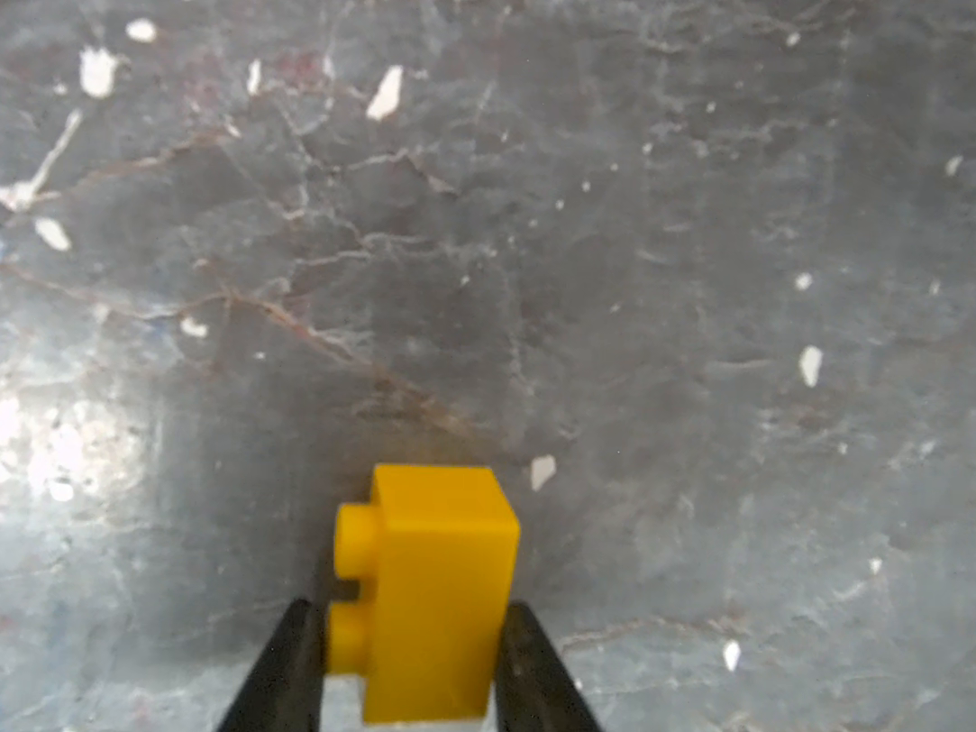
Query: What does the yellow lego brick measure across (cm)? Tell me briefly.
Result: Around 2.1 cm, I'd say.
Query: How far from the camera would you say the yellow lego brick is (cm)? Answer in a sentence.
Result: That's 8.2 cm.
